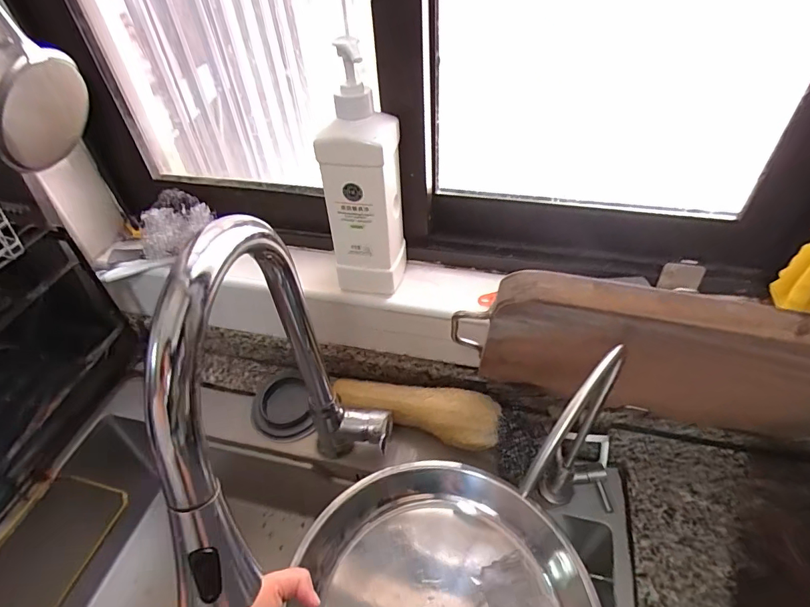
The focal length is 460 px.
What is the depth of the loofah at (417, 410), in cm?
59.4
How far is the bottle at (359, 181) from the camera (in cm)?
52.3
